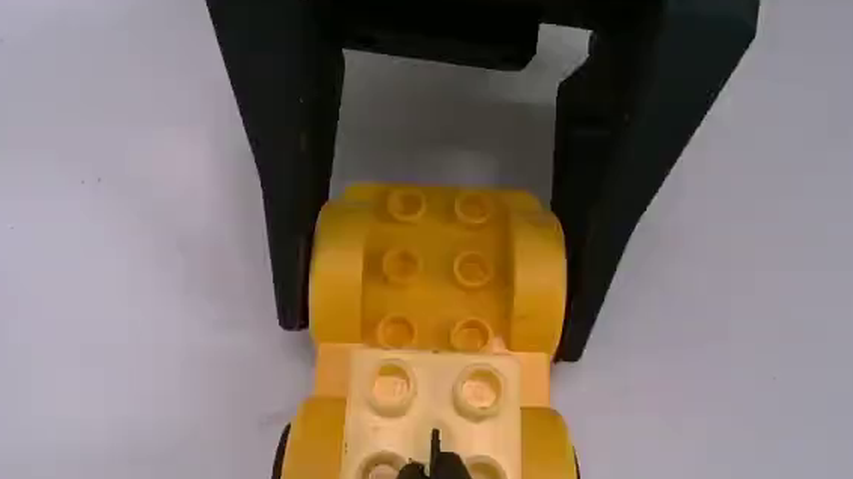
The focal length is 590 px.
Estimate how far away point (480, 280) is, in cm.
12.5
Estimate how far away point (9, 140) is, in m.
0.167
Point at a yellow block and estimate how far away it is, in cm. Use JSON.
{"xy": [445, 270], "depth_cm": 12.7}
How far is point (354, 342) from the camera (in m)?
0.122
